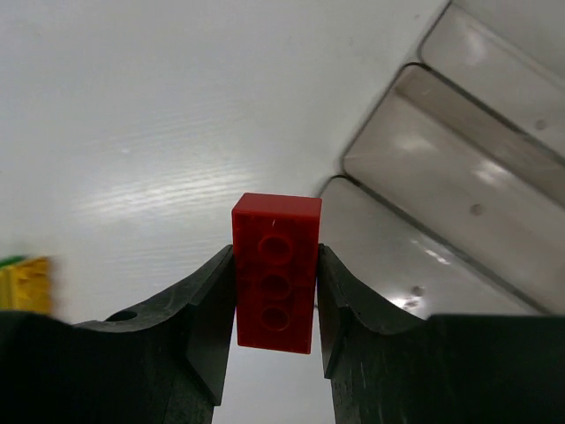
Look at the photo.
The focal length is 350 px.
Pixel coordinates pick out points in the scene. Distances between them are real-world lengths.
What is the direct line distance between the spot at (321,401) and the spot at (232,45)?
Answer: distance from the spot at (321,401) to the spot at (232,45) is roughly 11.6 inches
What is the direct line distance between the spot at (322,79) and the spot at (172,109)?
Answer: distance from the spot at (322,79) to the spot at (172,109) is roughly 4.6 inches
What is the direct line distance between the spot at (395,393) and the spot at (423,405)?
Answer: distance from the spot at (395,393) to the spot at (423,405) is roughly 0.4 inches
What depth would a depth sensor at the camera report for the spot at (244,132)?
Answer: In camera coordinates, the spot at (244,132) has a depth of 10.5 inches.
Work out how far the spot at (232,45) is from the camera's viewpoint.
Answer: The camera sees the spot at (232,45) at a depth of 10.3 inches.
